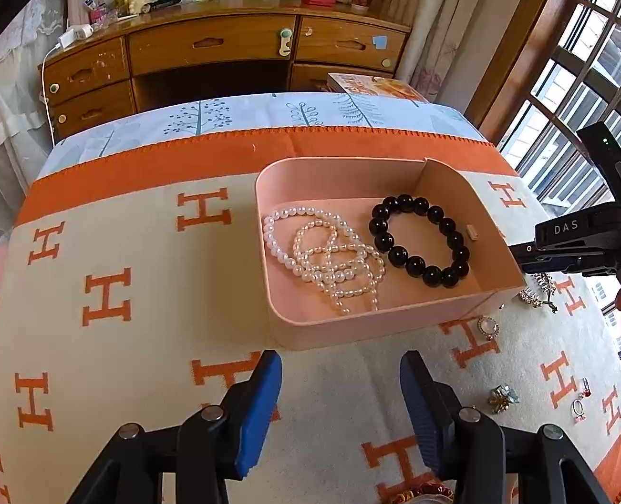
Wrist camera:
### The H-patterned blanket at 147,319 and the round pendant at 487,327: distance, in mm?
Looks like 257 mm.

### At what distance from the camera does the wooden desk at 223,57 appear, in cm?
70.4 cm, roughly.

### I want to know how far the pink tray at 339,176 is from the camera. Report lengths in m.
Close to 0.235 m.

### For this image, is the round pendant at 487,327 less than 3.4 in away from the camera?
nope

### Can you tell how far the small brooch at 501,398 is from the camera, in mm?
I'd estimate 158 mm.

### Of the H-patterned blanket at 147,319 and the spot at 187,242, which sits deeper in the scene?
The spot at 187,242, it's more distant.

